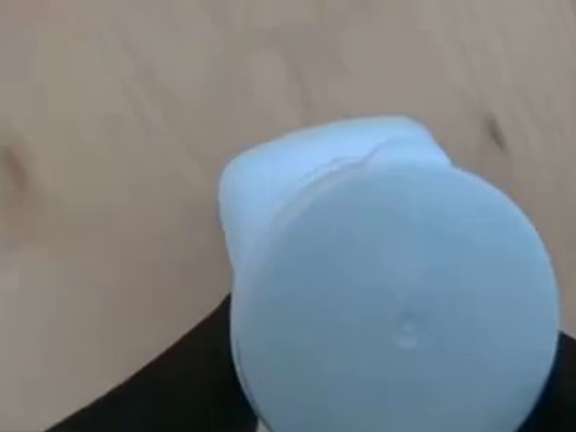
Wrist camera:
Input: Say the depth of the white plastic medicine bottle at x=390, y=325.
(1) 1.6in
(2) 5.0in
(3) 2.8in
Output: 3
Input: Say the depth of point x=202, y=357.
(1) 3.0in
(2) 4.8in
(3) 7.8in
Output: 1
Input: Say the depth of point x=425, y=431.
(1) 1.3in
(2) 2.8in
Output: 2
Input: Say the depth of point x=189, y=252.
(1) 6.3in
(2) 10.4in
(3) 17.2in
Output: 1
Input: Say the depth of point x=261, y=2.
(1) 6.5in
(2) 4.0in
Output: 1
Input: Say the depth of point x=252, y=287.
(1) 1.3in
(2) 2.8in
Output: 2
